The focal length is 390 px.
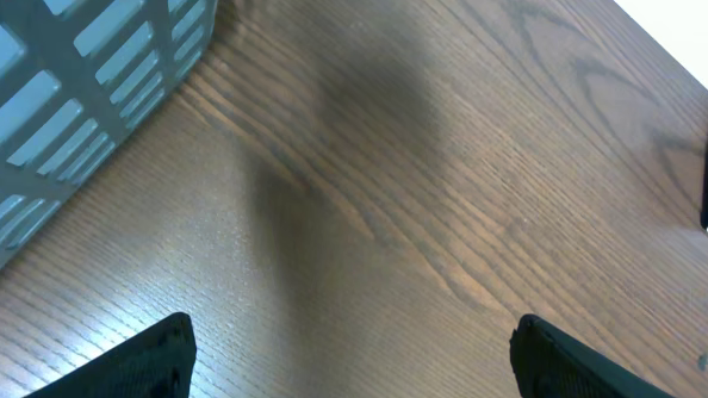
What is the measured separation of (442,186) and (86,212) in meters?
0.241

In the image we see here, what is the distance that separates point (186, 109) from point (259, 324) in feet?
0.486

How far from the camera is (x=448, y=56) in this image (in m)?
0.324

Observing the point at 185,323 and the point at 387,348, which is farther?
the point at 387,348

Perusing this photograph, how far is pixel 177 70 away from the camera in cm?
19.6

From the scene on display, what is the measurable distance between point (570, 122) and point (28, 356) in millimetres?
434

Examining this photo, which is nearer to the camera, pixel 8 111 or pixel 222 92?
pixel 8 111

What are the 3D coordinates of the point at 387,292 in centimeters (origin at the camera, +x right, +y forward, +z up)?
(2.4, 27.7, -6.7)

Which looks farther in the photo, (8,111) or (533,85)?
(533,85)

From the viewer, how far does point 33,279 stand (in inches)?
8.40

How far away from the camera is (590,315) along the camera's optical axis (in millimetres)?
330

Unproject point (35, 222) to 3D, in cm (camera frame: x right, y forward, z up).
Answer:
(-14.3, 17.0, -1.0)

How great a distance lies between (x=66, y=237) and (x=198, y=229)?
72 millimetres

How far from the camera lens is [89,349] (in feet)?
0.711

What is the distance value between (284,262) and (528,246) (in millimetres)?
201

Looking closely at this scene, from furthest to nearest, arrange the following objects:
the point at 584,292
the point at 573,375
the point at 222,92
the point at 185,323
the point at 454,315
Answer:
1. the point at 584,292
2. the point at 454,315
3. the point at 222,92
4. the point at 185,323
5. the point at 573,375

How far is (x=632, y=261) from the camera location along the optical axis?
354 mm

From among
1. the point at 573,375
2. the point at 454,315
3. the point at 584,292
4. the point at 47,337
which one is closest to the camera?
the point at 573,375

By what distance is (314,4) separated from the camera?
293mm

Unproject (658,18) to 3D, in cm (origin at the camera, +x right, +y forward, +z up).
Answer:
(31.3, 39.6, 18.6)

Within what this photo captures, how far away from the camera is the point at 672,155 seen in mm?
393

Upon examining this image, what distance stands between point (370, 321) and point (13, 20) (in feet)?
0.788

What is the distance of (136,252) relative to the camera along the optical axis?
0.231 metres
